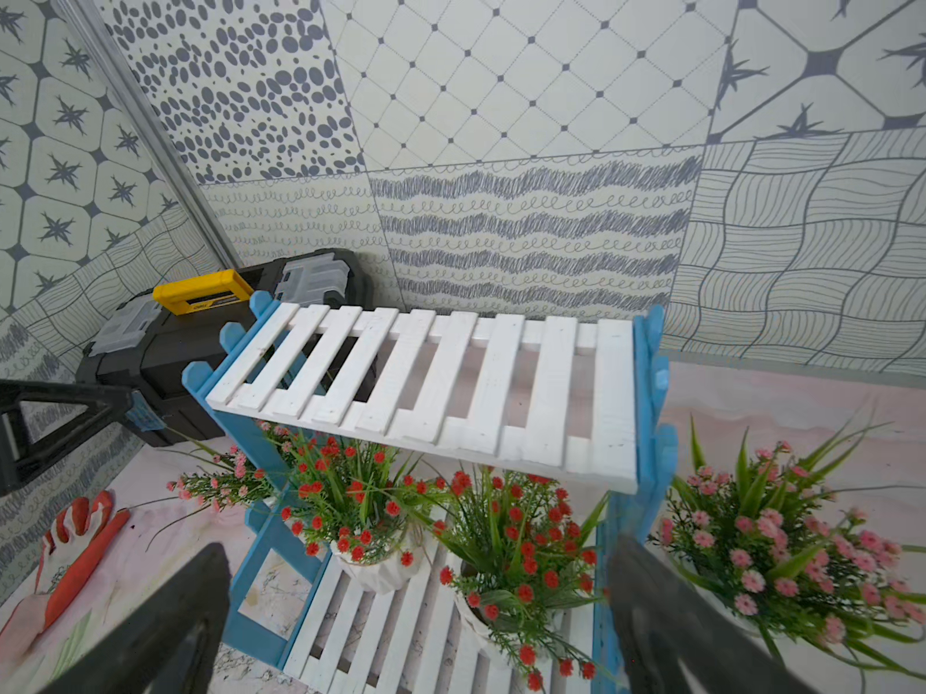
[request] What would it take, sideways and vertically, for the arm to point at the pink-flowered plant @ <802, 574>?
[reply] Right 23.8cm, down 13.9cm
[request] how much further does the gripper need to advance to be level with the pink-flowered plant @ <802, 574>
[reply] 9.3cm
